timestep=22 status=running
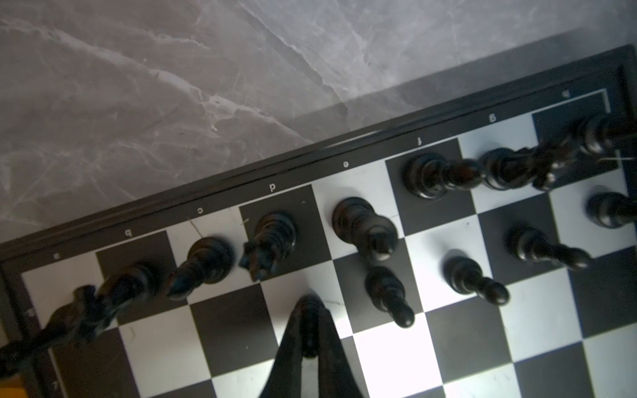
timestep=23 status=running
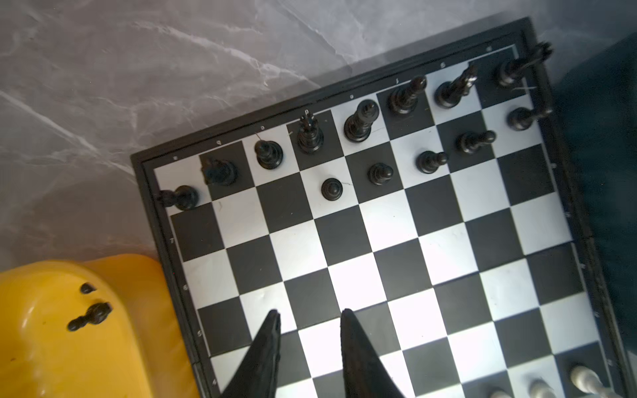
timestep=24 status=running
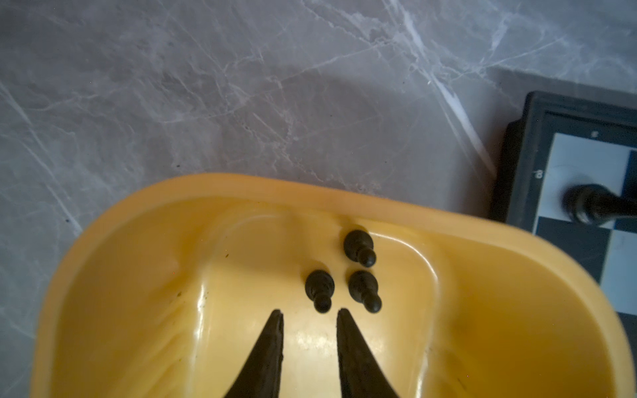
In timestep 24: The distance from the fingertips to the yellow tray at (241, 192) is 7 cm.
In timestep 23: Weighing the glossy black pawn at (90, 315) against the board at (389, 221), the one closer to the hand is the board.
